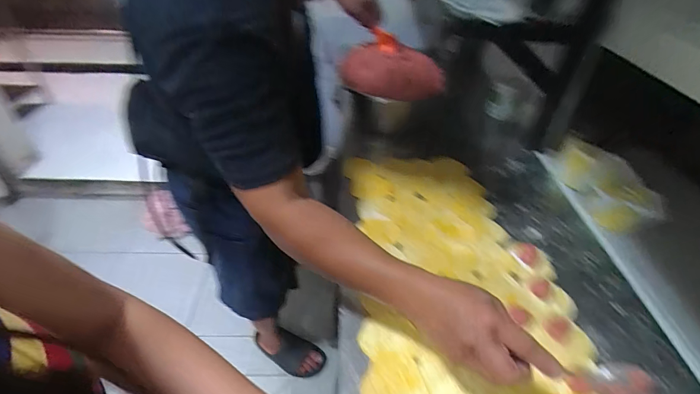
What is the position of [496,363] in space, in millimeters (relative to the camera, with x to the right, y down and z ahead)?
(145, 166, 349)

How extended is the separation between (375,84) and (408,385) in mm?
679

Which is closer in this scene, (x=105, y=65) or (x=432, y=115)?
(x=432, y=115)

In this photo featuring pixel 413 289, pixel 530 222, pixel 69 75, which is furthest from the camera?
pixel 69 75

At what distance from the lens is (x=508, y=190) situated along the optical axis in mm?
760

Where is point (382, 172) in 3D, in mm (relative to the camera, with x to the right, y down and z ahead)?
(72, -54, 764)

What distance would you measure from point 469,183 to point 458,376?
0.406 metres

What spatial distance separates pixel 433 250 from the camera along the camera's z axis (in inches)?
24.53

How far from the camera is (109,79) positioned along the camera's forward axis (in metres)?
2.202

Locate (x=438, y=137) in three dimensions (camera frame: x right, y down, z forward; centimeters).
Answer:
(23.5, -15.6, 92.9)

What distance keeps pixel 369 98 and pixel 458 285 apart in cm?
51.7

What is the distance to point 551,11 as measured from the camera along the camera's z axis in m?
0.654

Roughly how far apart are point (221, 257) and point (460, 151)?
0.668 metres

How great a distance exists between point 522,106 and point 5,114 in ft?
7.456

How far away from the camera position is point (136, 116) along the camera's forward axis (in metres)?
0.658

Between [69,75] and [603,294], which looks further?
[69,75]

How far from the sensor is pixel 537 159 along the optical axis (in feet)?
2.685

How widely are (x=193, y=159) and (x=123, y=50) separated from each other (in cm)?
211.9

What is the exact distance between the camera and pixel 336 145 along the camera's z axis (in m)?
1.079

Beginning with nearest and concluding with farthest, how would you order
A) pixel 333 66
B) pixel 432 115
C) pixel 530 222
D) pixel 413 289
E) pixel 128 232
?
pixel 413 289 → pixel 530 222 → pixel 432 115 → pixel 333 66 → pixel 128 232

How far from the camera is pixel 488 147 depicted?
94.3 centimetres

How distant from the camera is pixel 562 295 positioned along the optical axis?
55.3 cm
